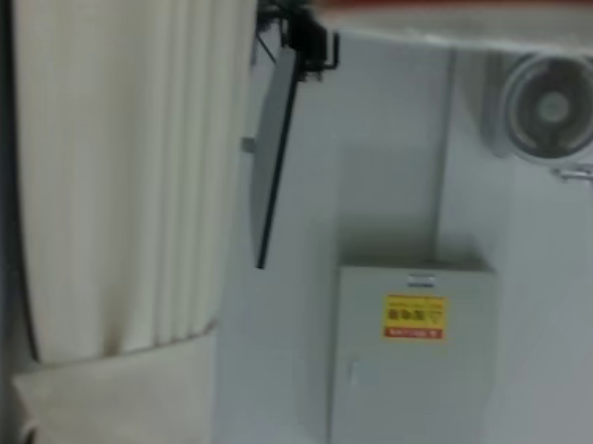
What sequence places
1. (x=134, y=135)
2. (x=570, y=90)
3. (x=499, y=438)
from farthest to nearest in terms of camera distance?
(x=499, y=438)
(x=570, y=90)
(x=134, y=135)

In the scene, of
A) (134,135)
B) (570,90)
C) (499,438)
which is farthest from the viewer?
(499,438)

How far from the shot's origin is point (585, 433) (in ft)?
10.212

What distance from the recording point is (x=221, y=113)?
0.753 metres

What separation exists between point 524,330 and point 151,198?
250.3 cm

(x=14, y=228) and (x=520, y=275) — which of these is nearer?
(x=14, y=228)

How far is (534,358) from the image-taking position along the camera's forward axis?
305.7 cm

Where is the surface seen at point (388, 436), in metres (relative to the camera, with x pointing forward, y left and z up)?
(3.056, -0.296, -0.695)

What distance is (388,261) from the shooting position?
298.2cm

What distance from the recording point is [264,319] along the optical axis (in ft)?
9.844

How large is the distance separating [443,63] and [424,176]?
0.341 metres

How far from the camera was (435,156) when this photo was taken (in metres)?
2.932

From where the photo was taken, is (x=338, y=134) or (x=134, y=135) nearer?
(x=134, y=135)

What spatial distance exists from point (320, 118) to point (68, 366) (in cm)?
221.4

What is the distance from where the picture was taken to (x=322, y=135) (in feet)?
9.532

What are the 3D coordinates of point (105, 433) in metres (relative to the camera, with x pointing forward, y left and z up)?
(0.751, 0.151, -0.168)

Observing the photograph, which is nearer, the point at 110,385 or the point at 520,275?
the point at 110,385

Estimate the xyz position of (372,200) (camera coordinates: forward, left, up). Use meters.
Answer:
(2.946, -0.235, 0.068)

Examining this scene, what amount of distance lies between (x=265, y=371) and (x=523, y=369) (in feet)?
2.717

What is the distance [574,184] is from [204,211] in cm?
239.6

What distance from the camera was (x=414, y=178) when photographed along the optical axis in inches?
115.76

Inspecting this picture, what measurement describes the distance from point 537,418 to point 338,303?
2.525 ft

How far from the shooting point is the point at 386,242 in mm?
2972
